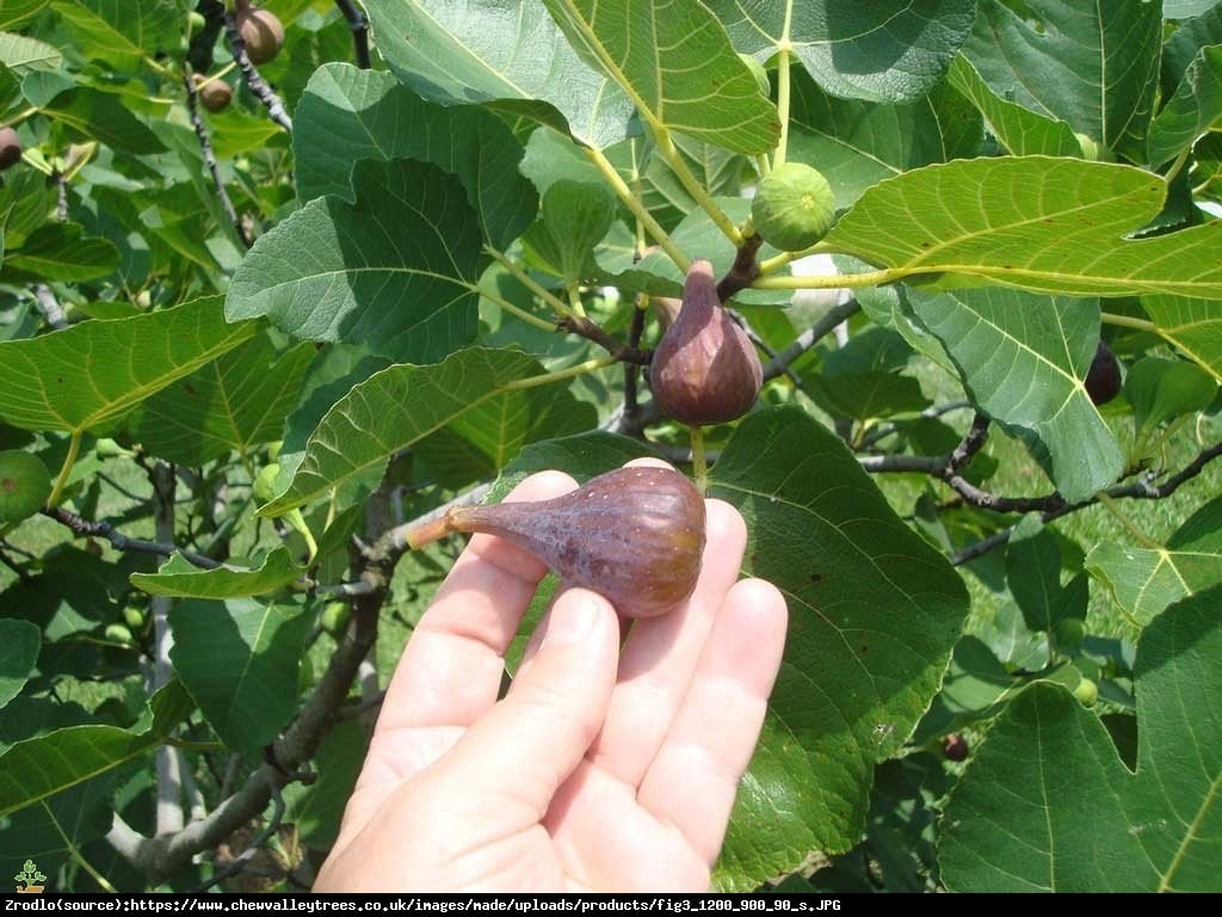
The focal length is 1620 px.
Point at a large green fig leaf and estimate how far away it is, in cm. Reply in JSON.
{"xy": [829, 644], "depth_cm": 51.1}
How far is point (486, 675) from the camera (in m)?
0.548
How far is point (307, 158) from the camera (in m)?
0.551
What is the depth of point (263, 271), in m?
0.504
